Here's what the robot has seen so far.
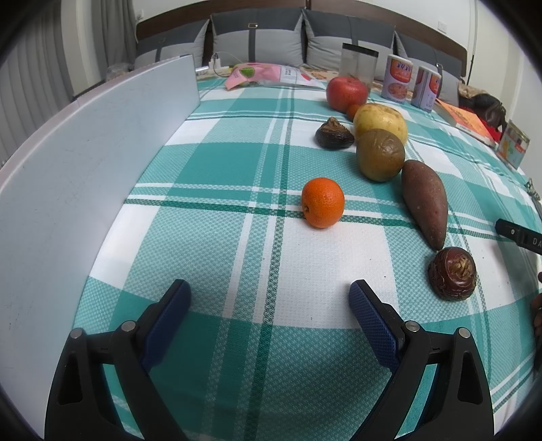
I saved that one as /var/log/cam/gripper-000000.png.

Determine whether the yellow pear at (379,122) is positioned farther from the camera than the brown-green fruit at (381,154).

yes

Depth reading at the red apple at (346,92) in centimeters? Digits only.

24.9

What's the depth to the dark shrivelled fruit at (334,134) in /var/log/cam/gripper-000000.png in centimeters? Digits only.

19.0

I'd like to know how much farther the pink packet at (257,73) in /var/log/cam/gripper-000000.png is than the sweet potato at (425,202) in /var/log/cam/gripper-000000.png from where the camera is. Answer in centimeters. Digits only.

22.6

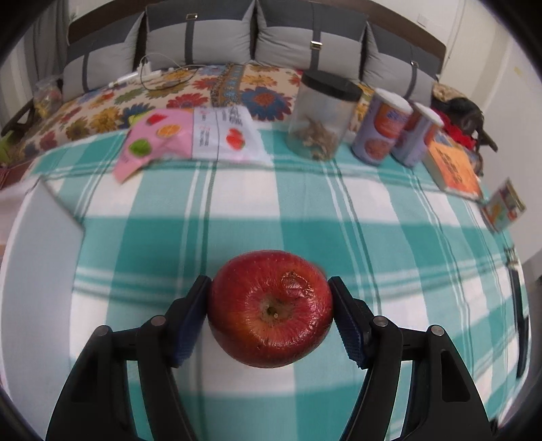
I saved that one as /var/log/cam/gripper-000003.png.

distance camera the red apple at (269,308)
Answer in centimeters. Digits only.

8.8

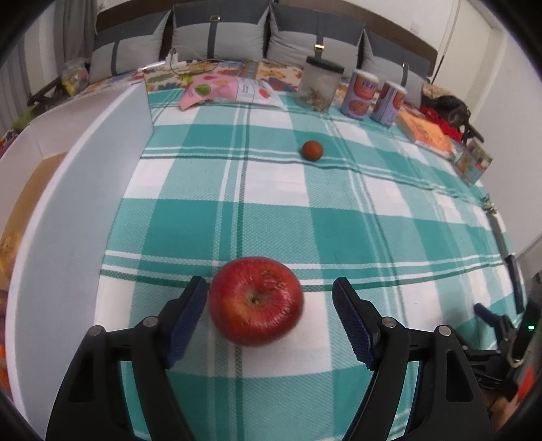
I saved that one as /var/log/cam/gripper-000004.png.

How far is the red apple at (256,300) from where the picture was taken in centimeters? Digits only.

12.5

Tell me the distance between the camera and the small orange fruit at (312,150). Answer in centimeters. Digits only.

28.0

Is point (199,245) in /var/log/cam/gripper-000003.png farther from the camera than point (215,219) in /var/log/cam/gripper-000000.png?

yes

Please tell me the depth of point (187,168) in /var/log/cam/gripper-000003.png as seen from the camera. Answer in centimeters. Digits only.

25.4

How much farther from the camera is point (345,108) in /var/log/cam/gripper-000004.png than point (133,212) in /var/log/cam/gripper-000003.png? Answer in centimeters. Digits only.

20.8

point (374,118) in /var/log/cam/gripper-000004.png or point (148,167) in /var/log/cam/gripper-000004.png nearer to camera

point (148,167) in /var/log/cam/gripper-000004.png

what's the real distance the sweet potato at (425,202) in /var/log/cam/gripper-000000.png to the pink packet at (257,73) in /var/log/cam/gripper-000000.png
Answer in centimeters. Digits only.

39.7

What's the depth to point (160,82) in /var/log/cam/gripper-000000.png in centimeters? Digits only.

18.5

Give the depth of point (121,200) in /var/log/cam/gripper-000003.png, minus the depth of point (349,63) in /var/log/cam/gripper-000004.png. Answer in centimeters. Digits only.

-69.9

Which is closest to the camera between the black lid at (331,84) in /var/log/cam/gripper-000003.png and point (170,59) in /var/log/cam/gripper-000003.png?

black lid at (331,84) in /var/log/cam/gripper-000003.png

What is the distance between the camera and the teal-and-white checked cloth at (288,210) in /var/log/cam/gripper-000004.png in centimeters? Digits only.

23.4

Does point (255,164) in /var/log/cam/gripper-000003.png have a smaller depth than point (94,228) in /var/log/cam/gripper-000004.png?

no

